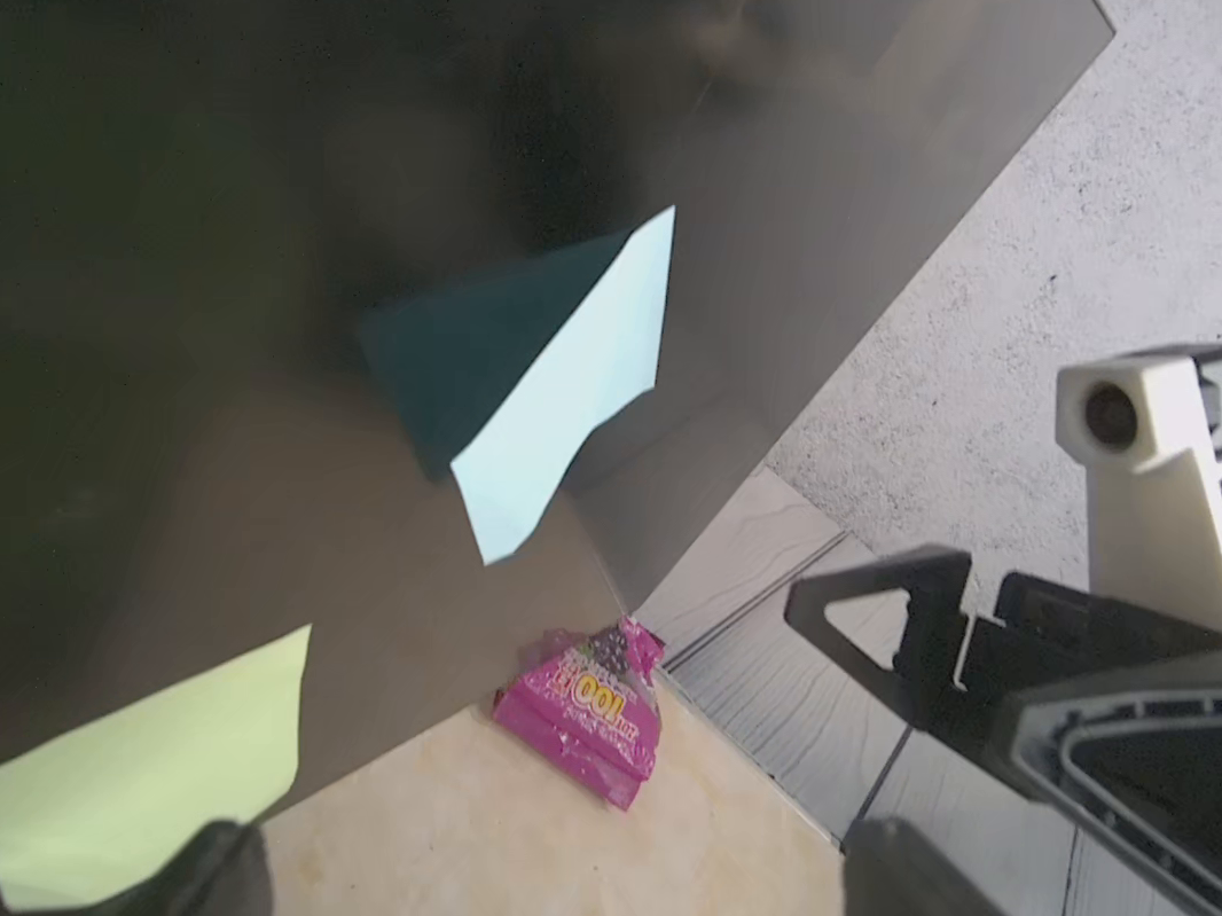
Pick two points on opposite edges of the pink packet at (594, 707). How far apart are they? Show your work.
Actual span ≈ 13.5 cm
Edge pixels: (554, 761), (651, 634)
Span in the image = √((651 - 554)² + (761 - 634)²) = 160 px
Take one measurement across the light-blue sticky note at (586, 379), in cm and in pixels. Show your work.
Actual span ≈ 7.7 cm
Edge pixels: (472, 524), (667, 276)
Span in the image = √((667 - 472)² + (524 - 276)²) = 315 px
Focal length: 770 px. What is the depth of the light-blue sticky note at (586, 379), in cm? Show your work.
Distance from the camera = focal length × actual span / span in the image = 770 × 7.7 / 315 = 18.8 cm
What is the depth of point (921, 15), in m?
0.188
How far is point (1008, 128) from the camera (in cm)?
28.7
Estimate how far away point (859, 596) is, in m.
0.279
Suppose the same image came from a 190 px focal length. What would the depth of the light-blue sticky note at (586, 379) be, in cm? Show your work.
Distance from the camera = focal length × actual span / span in the image = 190 × 7.7 / 315 = 4.6 cm
